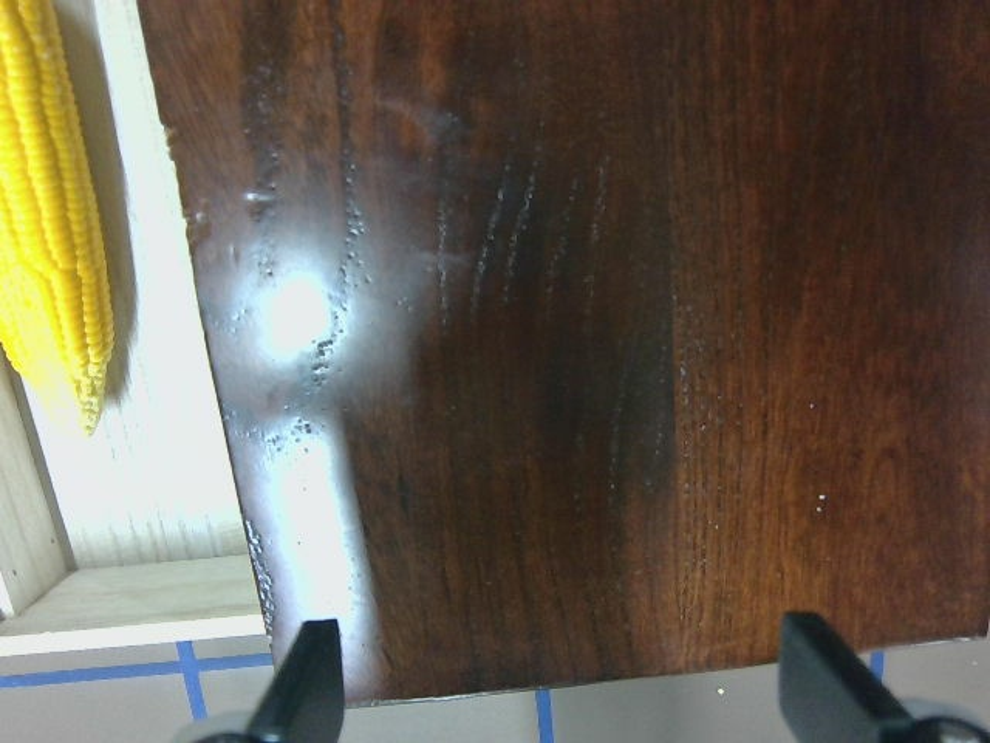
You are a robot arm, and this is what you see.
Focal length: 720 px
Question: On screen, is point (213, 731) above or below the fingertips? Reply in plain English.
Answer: Point (213, 731) appears below the fingertips in the photo.

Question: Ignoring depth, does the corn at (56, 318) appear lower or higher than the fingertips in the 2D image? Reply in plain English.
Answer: The corn at (56, 318) is higher in the 2D image.

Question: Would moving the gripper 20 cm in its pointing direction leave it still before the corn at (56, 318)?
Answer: Nope.

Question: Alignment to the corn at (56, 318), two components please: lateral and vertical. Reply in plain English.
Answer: Approximately 18.1 cm to the left and 6.6 cm up.

